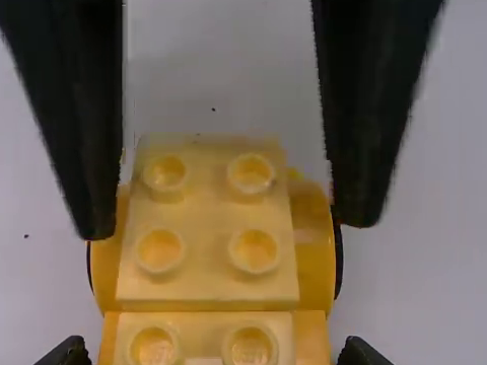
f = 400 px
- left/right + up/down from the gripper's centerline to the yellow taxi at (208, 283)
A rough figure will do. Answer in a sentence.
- Move 0 mm to the left and 30 mm up to align with the yellow taxi at (208, 283).
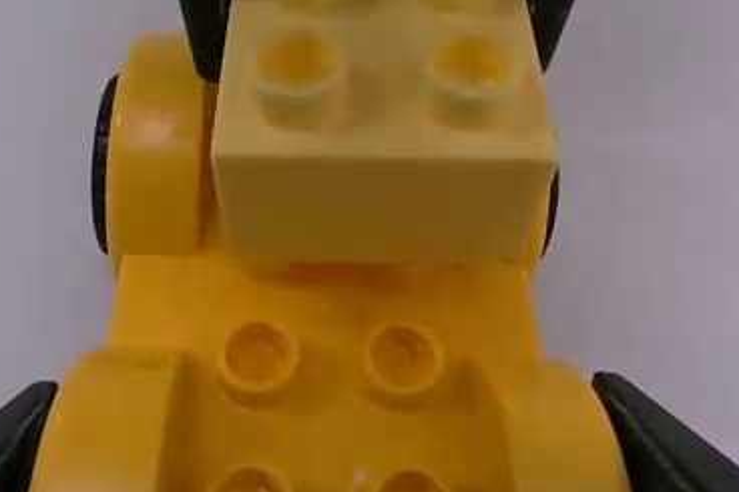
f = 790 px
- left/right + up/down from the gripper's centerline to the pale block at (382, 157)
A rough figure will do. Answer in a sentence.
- Move 5 mm to the right and 38 mm up to align with the pale block.
